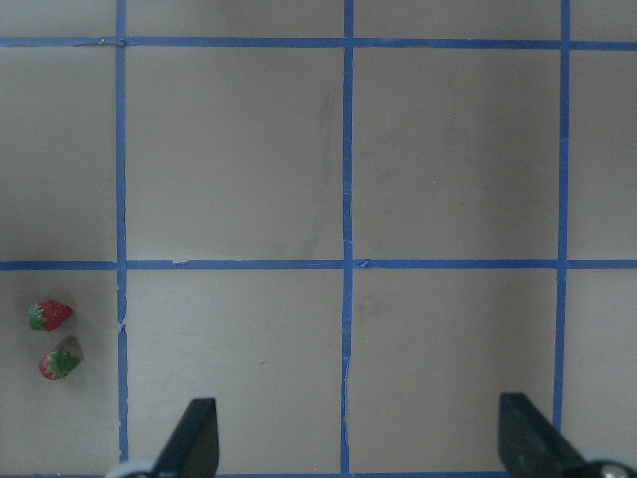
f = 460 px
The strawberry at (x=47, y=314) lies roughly 42.8 centimeters from the fingertips.
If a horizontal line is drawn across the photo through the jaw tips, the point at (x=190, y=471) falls below it.
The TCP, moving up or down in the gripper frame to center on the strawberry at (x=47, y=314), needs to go 5.0 centimeters down.
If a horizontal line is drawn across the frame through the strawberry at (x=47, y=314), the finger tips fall below it.
